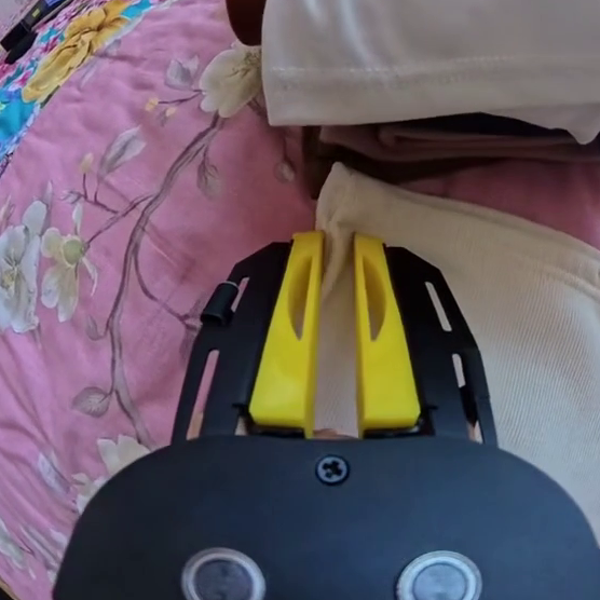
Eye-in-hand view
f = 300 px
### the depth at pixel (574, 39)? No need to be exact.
Close to 59 mm.

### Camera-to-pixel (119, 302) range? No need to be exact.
215 mm.

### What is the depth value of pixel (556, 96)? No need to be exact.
Approximately 83 mm.

